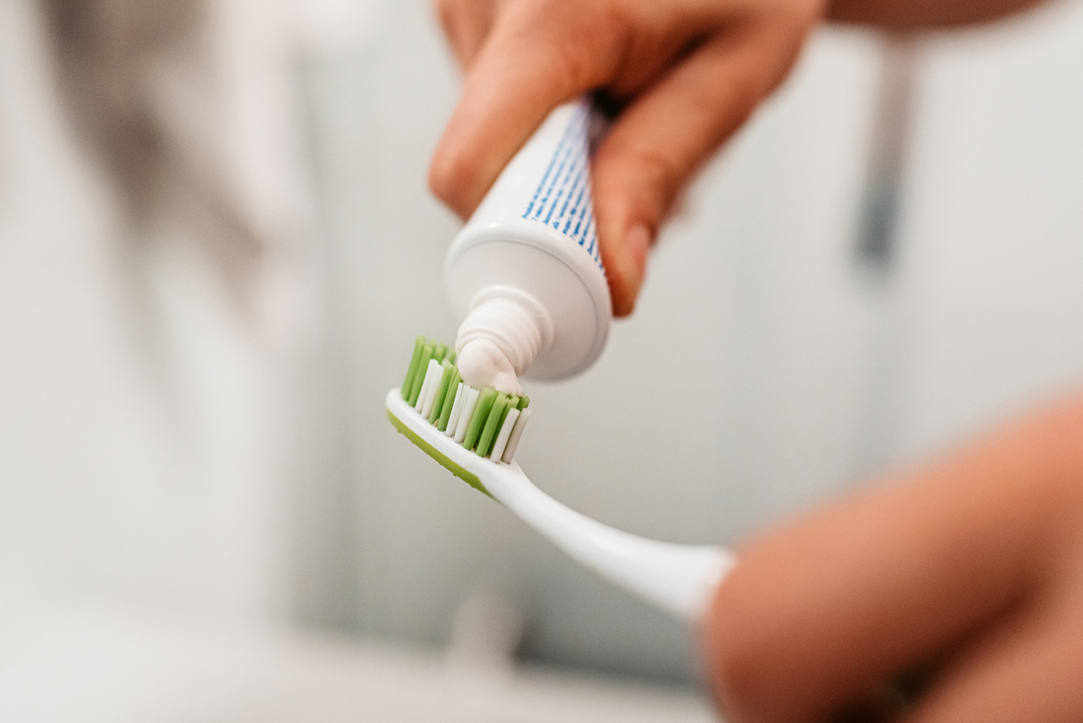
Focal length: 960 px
distance from camera to the toothbrush handle near (620, 550), in m? Tell me briefly.
About 0.166 meters from the camera.
distance from camera to the toothbrush, in m? Tell me briefly.
About 0.194 meters from the camera.
distance from camera to the surface at (558, 35), in m? Tell me briefly.
About 0.232 meters from the camera.
